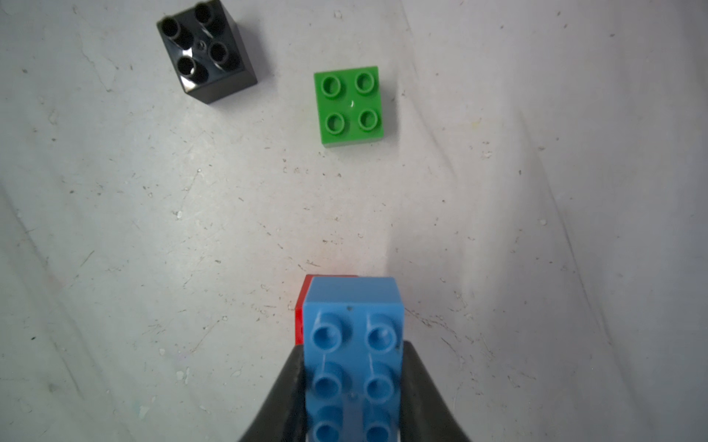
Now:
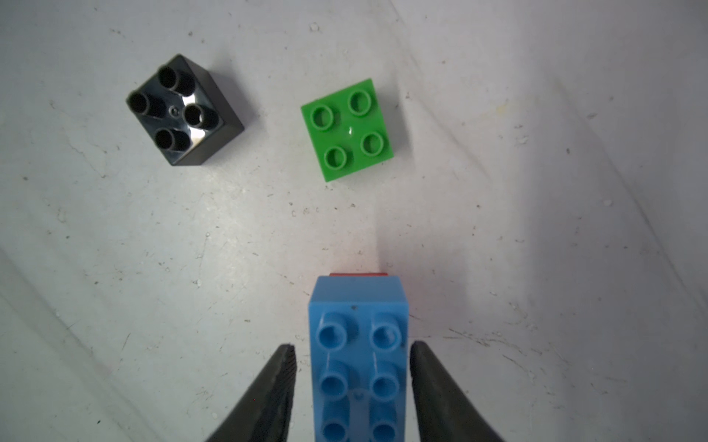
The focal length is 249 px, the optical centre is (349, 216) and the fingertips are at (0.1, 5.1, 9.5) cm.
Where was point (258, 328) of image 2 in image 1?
[227, 271]
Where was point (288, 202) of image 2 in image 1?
[282, 158]
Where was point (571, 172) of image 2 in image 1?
[519, 190]
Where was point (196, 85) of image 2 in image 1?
[226, 29]
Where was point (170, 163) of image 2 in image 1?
[184, 90]
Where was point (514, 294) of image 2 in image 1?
[460, 285]
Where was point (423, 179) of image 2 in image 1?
[403, 167]
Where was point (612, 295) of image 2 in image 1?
[535, 301]
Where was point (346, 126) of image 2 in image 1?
[349, 100]
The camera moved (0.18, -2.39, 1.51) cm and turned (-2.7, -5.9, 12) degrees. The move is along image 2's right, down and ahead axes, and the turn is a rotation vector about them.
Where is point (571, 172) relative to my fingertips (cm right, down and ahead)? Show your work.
In image 1: (519, 190)
Lens distortion: small
Corrected for the turn = (519, 190) rotated by (2.7, 5.9, -12) degrees = (550, 135)
Disparity in y = 135 − 172 = -37 px
Pixels from centre = 135 − 216 = -81 px
Depth = (focal length × move down − pixels from centre × move ahead) / disparity = (249 × (-2.39) − (-81) × 1.51) / (-37) = (-595.11 − (-122.31)) / (-37) = -472.8 / (-37) = 12.8 cm
Right of the camera ≈ 11.5 cm
Down from the camera ≈ -2.1 cm
Offset = (right, down, depth) − fingertips = (11.5, -2.1, 12.8) − (0.1, 5.1, 9.5) = (11.4, -7.2, 3.3) cm
Would the fingertips close on that exact spot? no
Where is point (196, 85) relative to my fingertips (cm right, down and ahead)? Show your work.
In image 1: (226, 29)
Lens distortion: small, but non-square pixels can throw off triangulation
Depth ≈ 10.5 cm
Right of the camera ≈ -6.5 cm
Down from the camera ≈ -5.1 cm
Offset = (right, down, depth) − fingertips = (-6.5, -5.1, 10.5) − (0.1, 5.1, 9.5) = (-6.6, -10.2, 1.0) cm
Would the fingertips close on that exact spot? no
